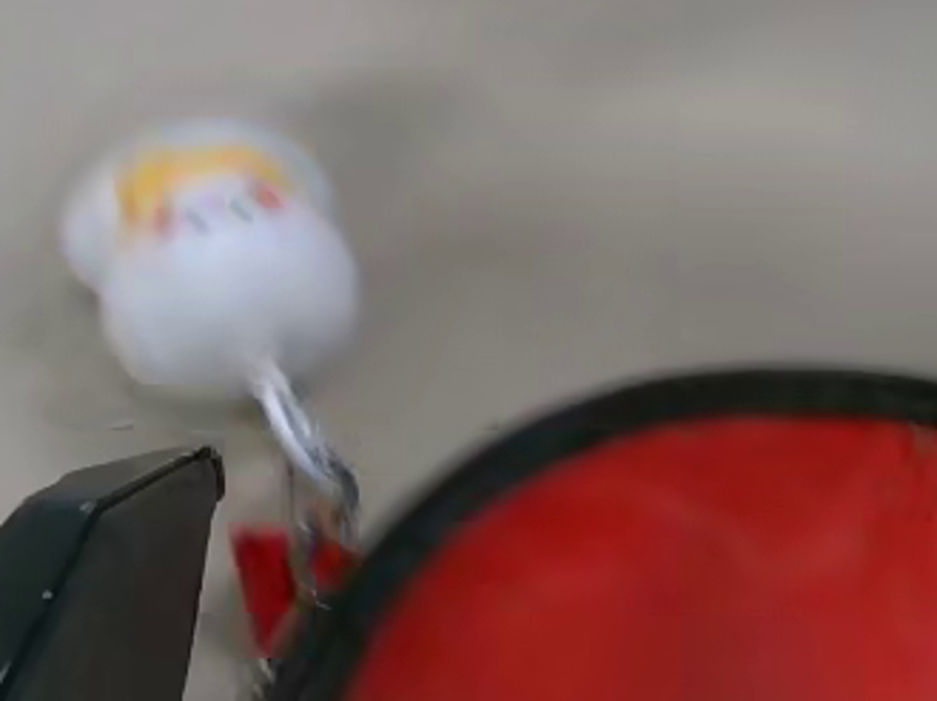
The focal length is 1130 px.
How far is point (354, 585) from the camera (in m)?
0.173
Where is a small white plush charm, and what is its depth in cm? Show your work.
Location: (203, 240)
Opposite edges: (103, 317), (329, 204)
Size in pixels = √((329 - 103)² + (317 - 204)²) = 253 px
True size ≈ 4.8 cm
Distance = focal length × true size / size in pixels = 1130 × 4.8 / 253 = 21.4 cm
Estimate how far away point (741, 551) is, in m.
0.175
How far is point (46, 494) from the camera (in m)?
0.079
